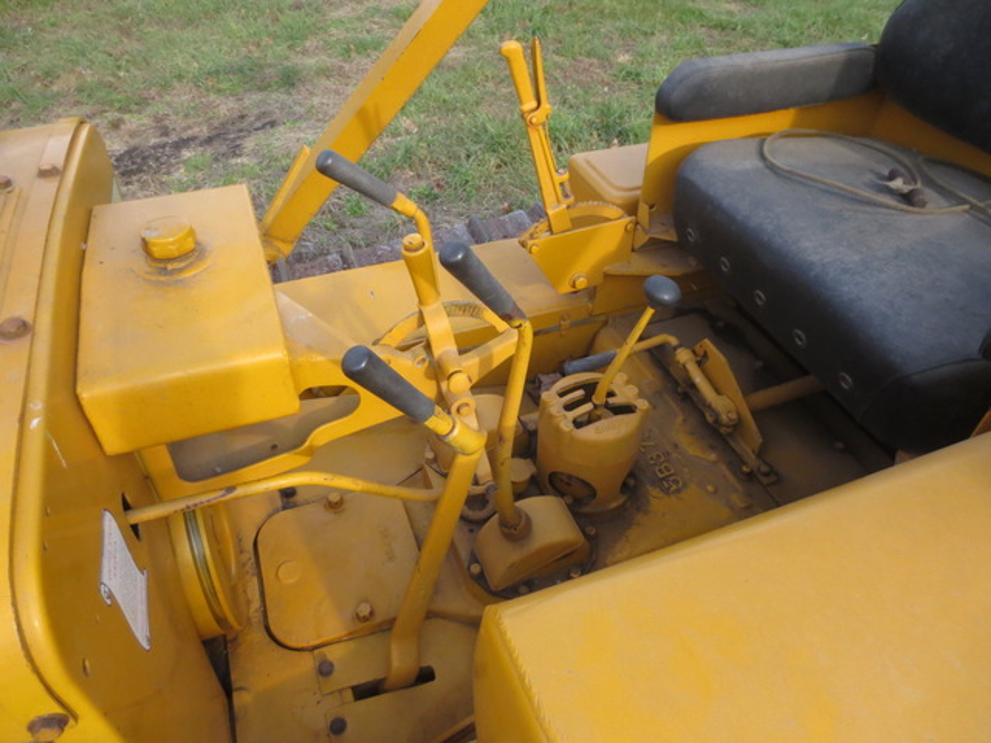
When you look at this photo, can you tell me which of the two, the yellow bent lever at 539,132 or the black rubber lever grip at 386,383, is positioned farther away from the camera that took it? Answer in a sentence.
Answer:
Of the yellow bent lever at 539,132 and the black rubber lever grip at 386,383, the more distant from the viewpoint is the yellow bent lever.
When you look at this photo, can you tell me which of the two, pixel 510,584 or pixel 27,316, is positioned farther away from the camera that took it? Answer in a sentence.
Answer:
Of pixel 510,584 and pixel 27,316, the more distant from the viewpoint is pixel 510,584.
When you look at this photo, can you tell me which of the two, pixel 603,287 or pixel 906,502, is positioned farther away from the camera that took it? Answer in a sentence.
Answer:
Of pixel 603,287 and pixel 906,502, the more distant from the viewpoint is pixel 603,287.
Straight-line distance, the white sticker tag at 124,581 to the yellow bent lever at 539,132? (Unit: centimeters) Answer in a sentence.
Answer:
As the crow flies, the white sticker tag at 124,581 to the yellow bent lever at 539,132 is 104.4 cm.
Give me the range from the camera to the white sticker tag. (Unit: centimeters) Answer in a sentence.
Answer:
The white sticker tag lies at roughly 98.8 cm from the camera.
